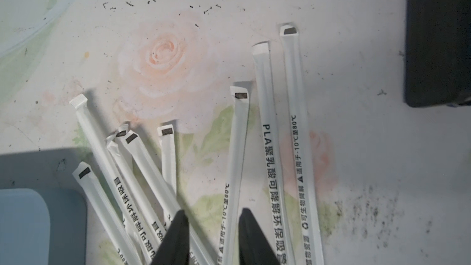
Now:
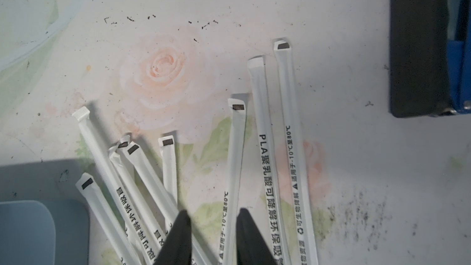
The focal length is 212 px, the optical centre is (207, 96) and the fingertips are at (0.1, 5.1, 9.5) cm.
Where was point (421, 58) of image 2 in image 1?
[442, 43]
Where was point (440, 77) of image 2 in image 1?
[463, 62]
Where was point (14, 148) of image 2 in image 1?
[12, 136]
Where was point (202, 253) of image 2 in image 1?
[202, 246]
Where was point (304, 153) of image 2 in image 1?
[311, 144]
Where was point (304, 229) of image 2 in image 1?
[309, 224]
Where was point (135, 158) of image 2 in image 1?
[133, 148]
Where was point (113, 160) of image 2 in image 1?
[111, 149]
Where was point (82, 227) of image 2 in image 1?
[79, 217]
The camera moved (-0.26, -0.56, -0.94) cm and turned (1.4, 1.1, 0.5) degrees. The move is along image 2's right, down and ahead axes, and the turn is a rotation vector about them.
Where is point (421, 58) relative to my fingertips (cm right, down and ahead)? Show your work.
In image 1: (442, 43)
Lens distortion: small
Without the rotation = (442, 43) rotated by (-1.4, -1.1, -0.5) degrees = (431, 48)
Parallax in x = 431 − 421 = 10 px
Pixels from centre = 431 − 207 = 224 px
Depth = (focal length × move right − pixels from centre × move ahead) / parallax = (212 × (-0.26) − 224 × (-0.94)) / 10 = (-55.12 − (-210.56)) / 10 = 155.44 / 10 = 15.5 cm
Right of the camera ≈ 15.7 cm
Down from the camera ≈ -2.6 cm
Offset = (right, down, depth) − fingertips = (15.7, -2.6, 15.5) − (0.1, 5.1, 9.5) = (15.6, -7.7, 6.0) cm
Is that point where the fingertips would close? no
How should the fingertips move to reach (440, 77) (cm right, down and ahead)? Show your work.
In image 1: (463, 62)
Lens distortion: small
Without the rotation = (463, 62) rotated by (-1.4, -1.1, -0.5) degrees = (452, 66)
Parallax in x = 452 − 440 = 12 px
Pixels from centre = 452 − 207 = 245 px
Depth = (focal length × move right − pixels from centre × move ahead) / parallax = (212 × (-0.26) − 245 × (-0.94)) / 12 = (-55.12 − (-230.3)) / 12 = 175.18 / 12 = 14.6 cm
Right of the camera = (x − centre x) × depth / focal length = (440 − 207) × 14.6 / 212 = 16.0 cm
Down from the camera = (y − centre y) × depth / focal length = (77 − 96) × 14.6 / 212 = -1.3 cm
Offset = (right, down, depth) − fingertips = (16.0, -1.3, 14.6) − (0.1, 5.1, 9.5) = (15.9, -6.4, 5.1) cm
Is that point where the fingertips would close? no
